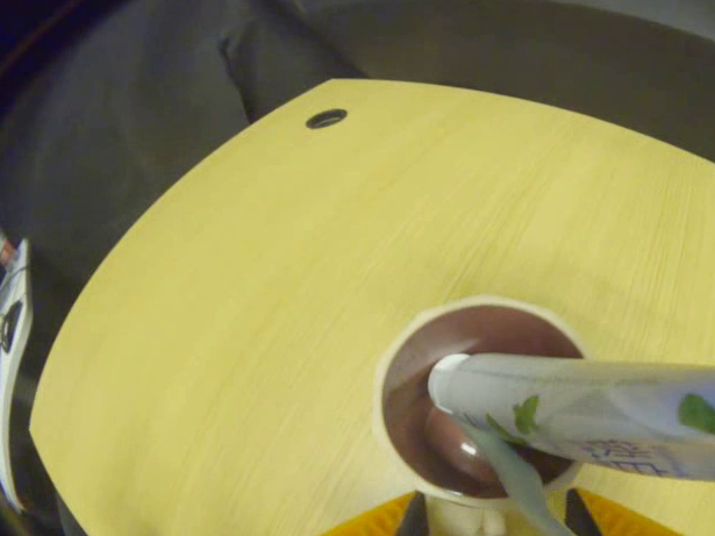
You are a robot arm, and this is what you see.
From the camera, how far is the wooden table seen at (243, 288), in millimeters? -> 300 mm
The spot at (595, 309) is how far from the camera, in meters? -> 0.205 m
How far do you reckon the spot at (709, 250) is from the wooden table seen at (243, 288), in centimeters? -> 38.6 cm
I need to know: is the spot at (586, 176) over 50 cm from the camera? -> no
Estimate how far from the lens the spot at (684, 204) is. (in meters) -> 0.239 m
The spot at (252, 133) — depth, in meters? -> 0.490 m
